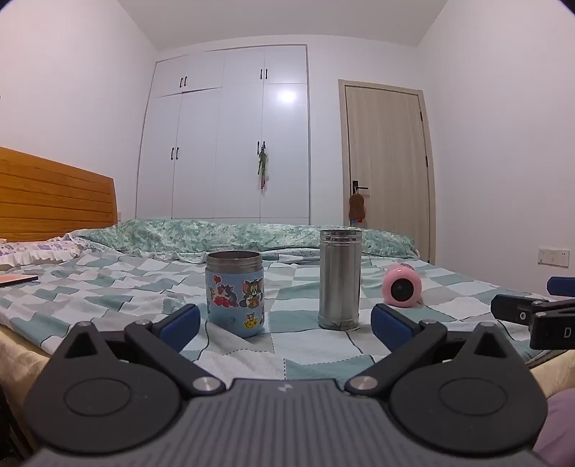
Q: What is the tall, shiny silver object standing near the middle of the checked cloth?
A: a tall metal cup
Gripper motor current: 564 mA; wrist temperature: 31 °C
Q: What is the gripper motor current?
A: The gripper motor current is 564 mA.
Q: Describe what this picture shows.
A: A black two-fingered gripper is in front of a bed with a checked sheet, on which sit a tall metal cup, a cup with cartoon pictures and a pink object, with a white wardrobe and a wooden door behind.
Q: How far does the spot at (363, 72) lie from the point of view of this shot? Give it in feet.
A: 7.7 ft
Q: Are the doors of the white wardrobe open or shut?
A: The wardrobe doors are shut.
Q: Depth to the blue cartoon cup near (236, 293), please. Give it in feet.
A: 1.1 ft
